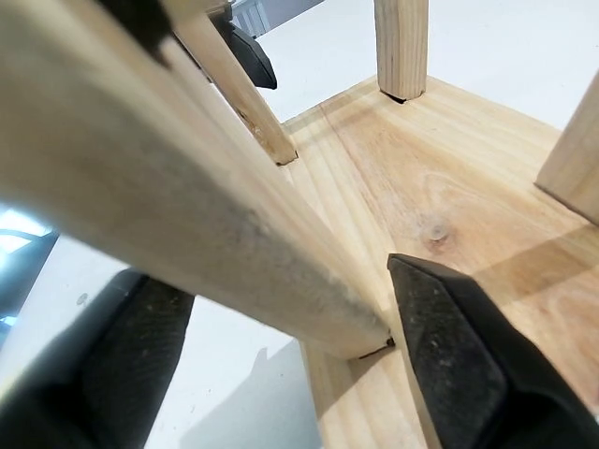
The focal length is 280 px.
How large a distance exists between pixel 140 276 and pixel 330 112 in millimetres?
229

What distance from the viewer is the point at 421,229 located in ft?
0.451

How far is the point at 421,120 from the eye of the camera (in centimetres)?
19.9

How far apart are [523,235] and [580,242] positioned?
0.018 meters

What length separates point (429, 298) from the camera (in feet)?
0.250

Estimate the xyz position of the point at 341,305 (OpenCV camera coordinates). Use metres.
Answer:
(0.011, 0.017, 0.076)

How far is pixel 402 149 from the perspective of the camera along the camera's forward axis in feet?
0.607

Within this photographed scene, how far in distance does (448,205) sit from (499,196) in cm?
2.1

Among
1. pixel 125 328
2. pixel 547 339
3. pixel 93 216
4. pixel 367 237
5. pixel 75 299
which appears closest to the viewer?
pixel 93 216

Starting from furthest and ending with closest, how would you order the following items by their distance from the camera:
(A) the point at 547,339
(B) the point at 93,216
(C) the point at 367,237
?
(C) the point at 367,237
(A) the point at 547,339
(B) the point at 93,216

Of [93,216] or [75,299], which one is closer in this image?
[93,216]

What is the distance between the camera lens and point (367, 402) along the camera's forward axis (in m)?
0.101

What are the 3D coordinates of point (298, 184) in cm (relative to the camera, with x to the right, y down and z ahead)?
(0.0, -4.0, 20.0)

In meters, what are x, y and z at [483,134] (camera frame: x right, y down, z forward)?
(0.109, -0.062, 0.166)

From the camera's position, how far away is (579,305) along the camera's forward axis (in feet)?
0.305

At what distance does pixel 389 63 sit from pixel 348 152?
2.96 inches

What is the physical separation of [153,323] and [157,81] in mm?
56

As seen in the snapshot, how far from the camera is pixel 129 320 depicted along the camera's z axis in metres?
0.066

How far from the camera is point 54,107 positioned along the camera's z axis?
34 millimetres

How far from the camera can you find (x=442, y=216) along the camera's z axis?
5.41 inches

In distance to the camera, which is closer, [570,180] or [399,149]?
[570,180]

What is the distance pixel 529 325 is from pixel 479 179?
0.079m
